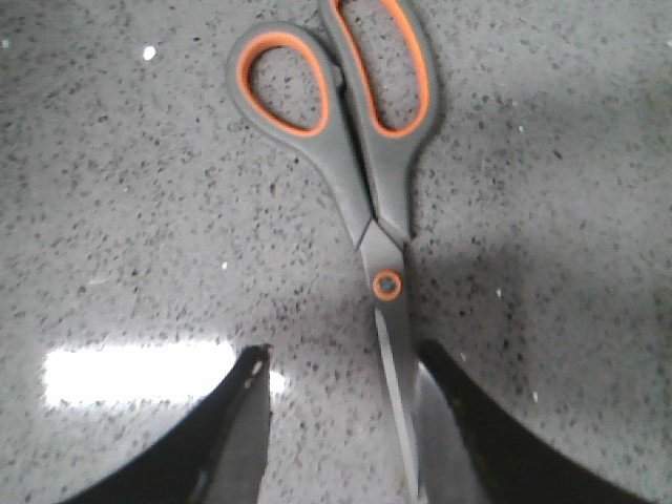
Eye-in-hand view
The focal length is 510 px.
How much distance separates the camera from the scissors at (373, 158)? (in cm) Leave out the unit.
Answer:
19.2
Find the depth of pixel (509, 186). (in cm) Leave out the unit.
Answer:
20.1
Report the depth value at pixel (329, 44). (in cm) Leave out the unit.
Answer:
20.0
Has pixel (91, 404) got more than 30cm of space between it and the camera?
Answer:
No.
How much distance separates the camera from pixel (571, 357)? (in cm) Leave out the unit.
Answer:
19.7
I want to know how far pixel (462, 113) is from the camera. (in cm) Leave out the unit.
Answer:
20.2
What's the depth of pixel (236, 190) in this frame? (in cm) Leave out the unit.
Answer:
20.3
